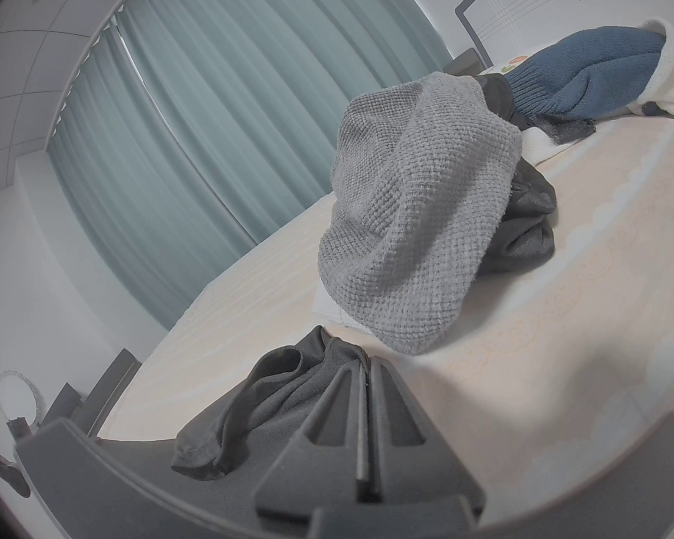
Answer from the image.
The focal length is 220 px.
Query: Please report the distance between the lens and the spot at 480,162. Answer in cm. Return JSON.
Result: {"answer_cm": 8.1}
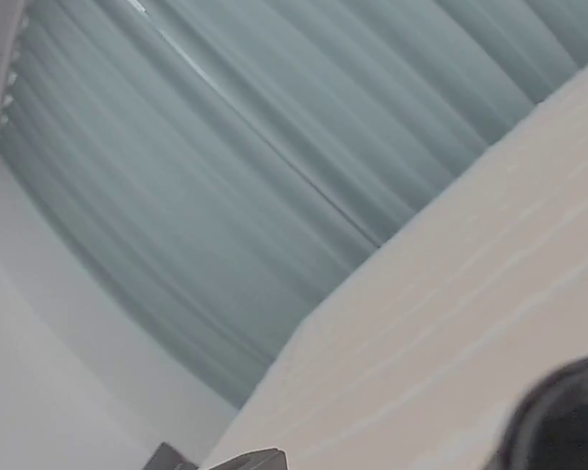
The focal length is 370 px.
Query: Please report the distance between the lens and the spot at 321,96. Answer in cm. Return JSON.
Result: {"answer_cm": 134.6}
